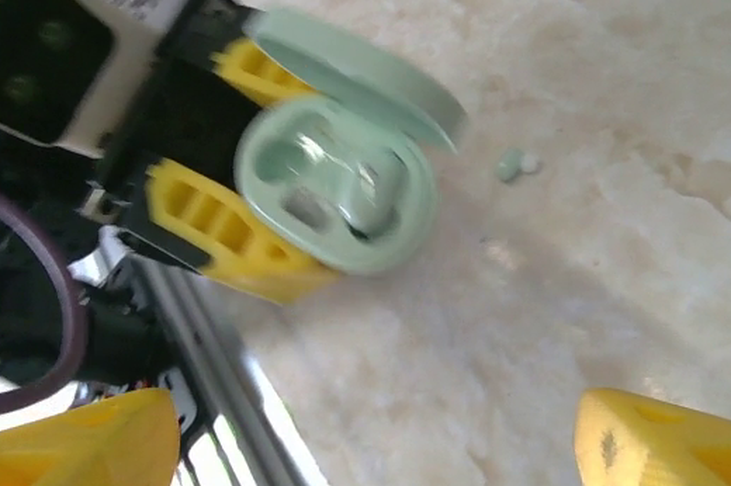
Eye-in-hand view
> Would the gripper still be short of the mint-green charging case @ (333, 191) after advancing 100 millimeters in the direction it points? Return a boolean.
False
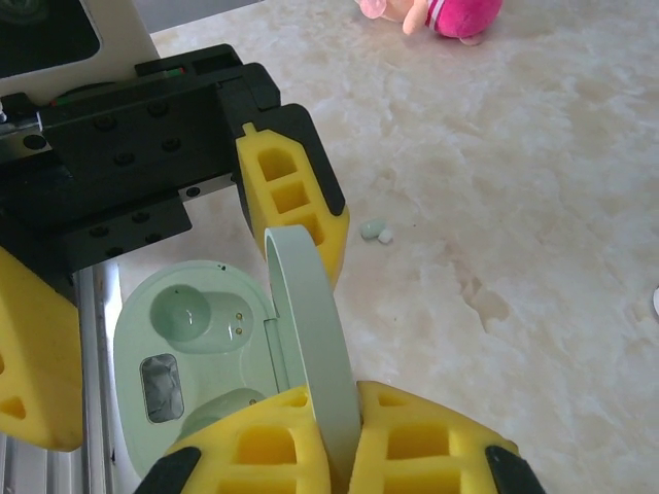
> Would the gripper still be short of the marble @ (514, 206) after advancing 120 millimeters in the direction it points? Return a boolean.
True
